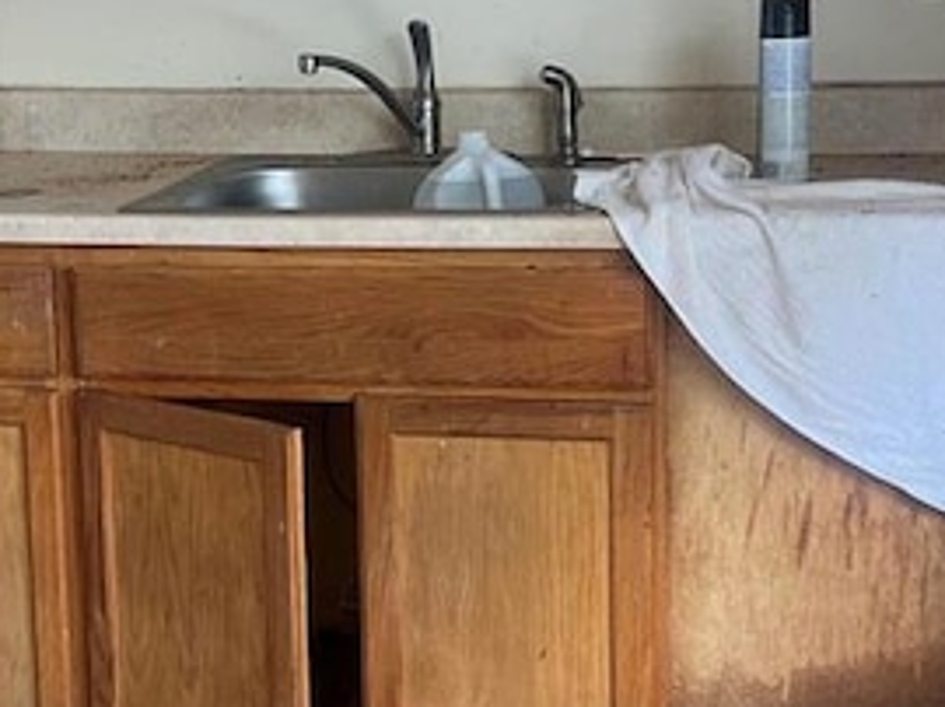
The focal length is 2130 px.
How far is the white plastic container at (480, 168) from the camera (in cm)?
279.1
